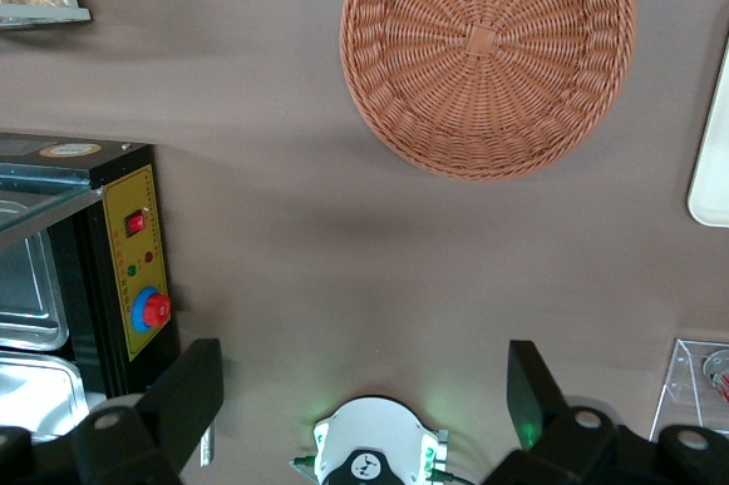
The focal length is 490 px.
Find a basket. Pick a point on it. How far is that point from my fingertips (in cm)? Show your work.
Where the fingertips would meet: pixel (368, 347), depth ~ 16.3 cm
Basket: pixel (489, 25), depth ~ 52.0 cm
Forward = object depth - fingertip depth = 52.0 - 16.3 = 35.7 cm
Right of the fingertips ~ 10.3 cm
Down from the fingertips ~ -23.1 cm
Straight-line distance = sqrt(forward**2 + right**2 + down**2) = sqrt(35.7**2 + 10.3**2 + (-23.1)**2) = 43.8 cm
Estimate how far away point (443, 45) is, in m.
0.532
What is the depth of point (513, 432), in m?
0.717
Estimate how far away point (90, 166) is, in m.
0.516
